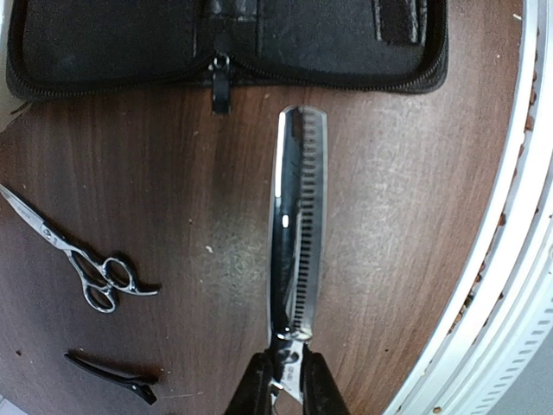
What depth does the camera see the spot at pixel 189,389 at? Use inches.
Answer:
8.5 inches.
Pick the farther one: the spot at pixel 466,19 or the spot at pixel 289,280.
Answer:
The spot at pixel 466,19.
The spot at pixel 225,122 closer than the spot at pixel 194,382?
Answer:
Yes.
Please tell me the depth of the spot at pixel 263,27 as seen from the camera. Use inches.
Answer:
4.5 inches.
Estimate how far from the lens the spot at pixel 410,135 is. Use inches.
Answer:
5.3 inches.
